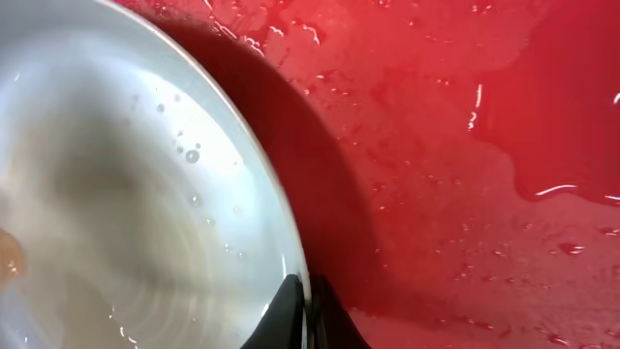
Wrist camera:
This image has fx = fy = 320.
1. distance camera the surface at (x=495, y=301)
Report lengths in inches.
3.4 in or so.
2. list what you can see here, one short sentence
A white dish, a wet red surface with droplets, black gripper tips and part of something orange-brown at the left edge.
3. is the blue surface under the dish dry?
It's red, not blue, and it's wet.
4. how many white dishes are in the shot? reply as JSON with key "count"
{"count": 1}
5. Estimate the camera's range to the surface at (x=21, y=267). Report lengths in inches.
That's 5.5 in.
